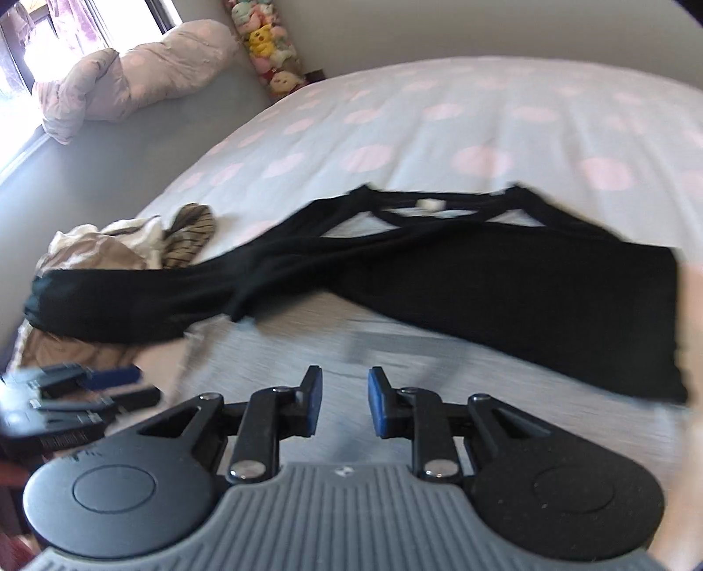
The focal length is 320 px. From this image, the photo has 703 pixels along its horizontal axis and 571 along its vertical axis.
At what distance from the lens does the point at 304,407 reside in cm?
9.4

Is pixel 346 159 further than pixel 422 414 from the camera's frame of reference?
Yes

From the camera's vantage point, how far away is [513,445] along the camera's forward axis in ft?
0.199

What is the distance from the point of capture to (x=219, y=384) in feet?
0.800

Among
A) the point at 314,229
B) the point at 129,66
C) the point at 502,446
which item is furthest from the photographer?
the point at 129,66

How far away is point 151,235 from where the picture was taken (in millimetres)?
398

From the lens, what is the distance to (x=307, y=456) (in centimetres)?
18.6

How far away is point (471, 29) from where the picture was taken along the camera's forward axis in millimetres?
1128

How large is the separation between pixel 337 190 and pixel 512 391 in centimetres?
29.1

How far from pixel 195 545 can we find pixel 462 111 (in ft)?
1.830

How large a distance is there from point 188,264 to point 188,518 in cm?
39.6

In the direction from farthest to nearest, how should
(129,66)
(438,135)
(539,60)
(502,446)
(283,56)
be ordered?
(283,56) > (129,66) > (539,60) > (438,135) > (502,446)

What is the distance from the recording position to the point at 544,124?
353 millimetres

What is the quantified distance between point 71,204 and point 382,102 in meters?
1.319

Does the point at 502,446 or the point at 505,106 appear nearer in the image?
the point at 502,446

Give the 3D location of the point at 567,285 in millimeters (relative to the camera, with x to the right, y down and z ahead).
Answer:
(151, -8, 189)

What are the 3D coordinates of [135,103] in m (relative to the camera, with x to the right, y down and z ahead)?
(-0.913, -0.841, 1.031)

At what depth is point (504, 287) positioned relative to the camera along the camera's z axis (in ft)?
0.682

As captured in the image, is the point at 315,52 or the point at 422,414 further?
the point at 315,52

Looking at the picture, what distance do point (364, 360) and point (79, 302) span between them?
1.108 ft

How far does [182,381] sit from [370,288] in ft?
0.591

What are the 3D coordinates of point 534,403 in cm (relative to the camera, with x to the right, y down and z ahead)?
(10.8, 6.1, 16.0)

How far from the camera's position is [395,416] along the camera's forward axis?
9.0 cm
